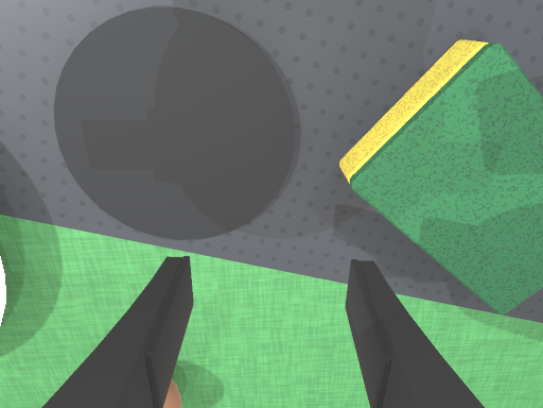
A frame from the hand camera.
what is distance of the sponge at (463, 171) to the camera
Report lengths in cm. Use a full sentence.
Answer: The z-distance from the camera to the sponge at (463, 171) is 15 cm.
Let me know the depth of the coaster at (174, 123). Report lengths in cm. Use a full sentence.
Answer: Along the camera's viewing axis, the coaster at (174, 123) is 16 cm out.
What depth would a depth sensor at the camera report for the surface at (138, 199) in cm? Use a full sentence.
Answer: Looking through the camera, the surface at (138, 199) is about 17 cm away.
Taking the surface at (16, 73) as the closer one, how much farther is the surface at (533, 379) in cm? Use a full sentence.
Answer: The distance from the camera to the surface at (533, 379) exceeds that to the surface at (16, 73) by 10 cm.
Quick sanity check: the surface at (476, 199) more than 10 cm out from the camera?
Answer: Yes
Judging by depth only, is the surface at (126, 18) nearer to the viewer than the surface at (230, 361)?
Answer: Yes
